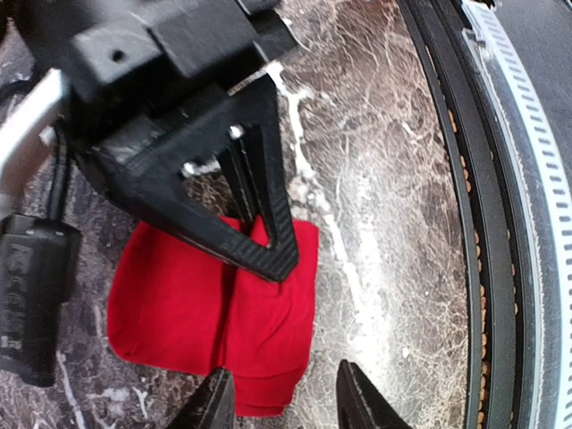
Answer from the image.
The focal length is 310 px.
Between the surface at column 330, row 46 and the surface at column 490, row 219, the more distant from the lens is the surface at column 330, row 46.
The estimated depth of the surface at column 469, row 330 from the camera is 14 cm.
Depth-wise, of the surface at column 271, row 199 and the surface at column 333, row 312, the nearer is the surface at column 271, row 199.
The surface at column 157, row 326 has a depth from the camera of 13 cm.
